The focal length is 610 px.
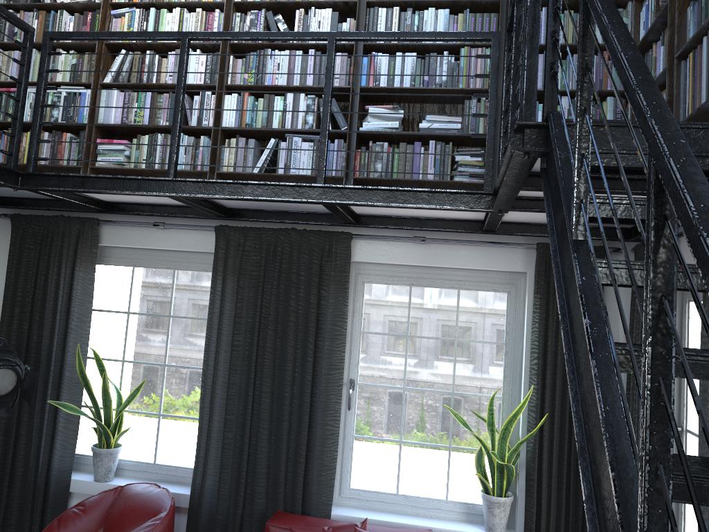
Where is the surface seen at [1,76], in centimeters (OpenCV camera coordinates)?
(-250, -117, 435)

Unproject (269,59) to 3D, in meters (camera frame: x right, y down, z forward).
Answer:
(-0.56, -1.19, 4.02)

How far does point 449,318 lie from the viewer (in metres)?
4.06

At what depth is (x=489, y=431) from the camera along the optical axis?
12.5 feet

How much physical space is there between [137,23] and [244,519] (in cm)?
337

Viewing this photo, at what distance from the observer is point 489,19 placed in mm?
3816

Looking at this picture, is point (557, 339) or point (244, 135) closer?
point (557, 339)

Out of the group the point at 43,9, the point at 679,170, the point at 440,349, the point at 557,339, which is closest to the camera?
the point at 679,170

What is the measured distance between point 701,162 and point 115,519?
3.56m

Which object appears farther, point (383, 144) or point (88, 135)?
point (88, 135)

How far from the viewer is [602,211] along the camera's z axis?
1.53m

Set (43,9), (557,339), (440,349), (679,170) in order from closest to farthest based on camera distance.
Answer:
1. (679,170)
2. (557,339)
3. (440,349)
4. (43,9)

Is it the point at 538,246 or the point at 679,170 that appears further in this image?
the point at 538,246

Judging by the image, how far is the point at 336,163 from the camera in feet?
12.7

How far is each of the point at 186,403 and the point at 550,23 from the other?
346cm

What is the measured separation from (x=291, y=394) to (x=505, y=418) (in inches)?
54.0

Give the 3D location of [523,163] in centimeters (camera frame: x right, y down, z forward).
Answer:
(56, -26, 203)

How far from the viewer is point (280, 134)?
403 cm

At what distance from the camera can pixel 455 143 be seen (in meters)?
3.94

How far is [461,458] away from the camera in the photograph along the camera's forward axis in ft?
12.9

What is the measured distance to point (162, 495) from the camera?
3692 millimetres

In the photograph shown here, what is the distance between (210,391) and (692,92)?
126 inches

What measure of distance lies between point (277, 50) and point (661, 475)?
372cm
